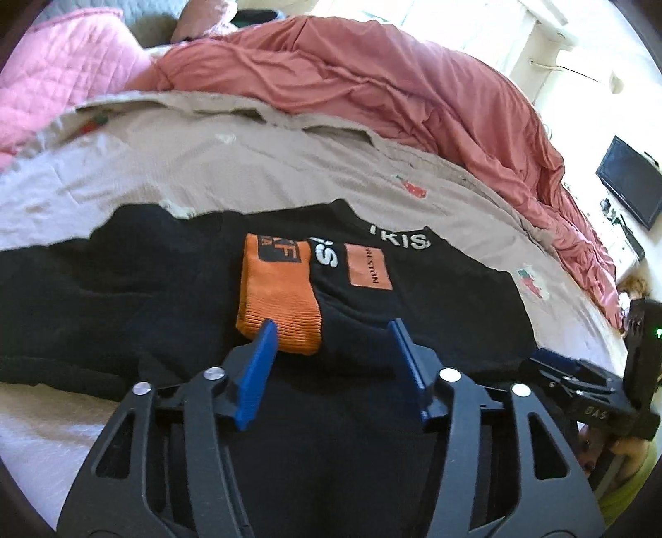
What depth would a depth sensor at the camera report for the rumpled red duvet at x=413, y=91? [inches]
~18.9 inches

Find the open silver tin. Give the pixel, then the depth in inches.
I can't spot any open silver tin.

